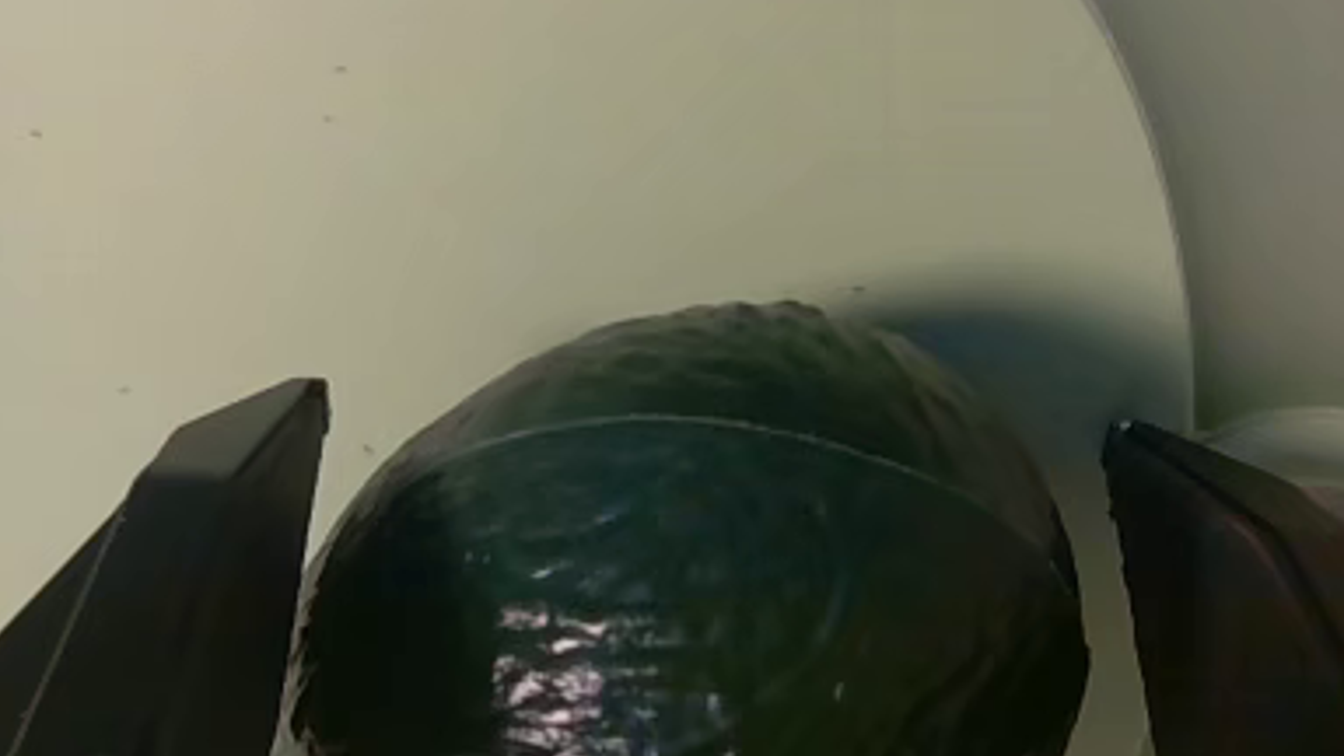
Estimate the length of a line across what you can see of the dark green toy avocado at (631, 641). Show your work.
Physical span ≈ 5.8 cm
Edge pixels: (315, 577), (1069, 730)
Apparent span = √((1069 - 315)² + (730 - 577)²) = 769 px
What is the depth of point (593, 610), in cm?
9.4
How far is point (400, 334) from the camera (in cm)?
15.0
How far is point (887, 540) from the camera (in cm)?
9.4
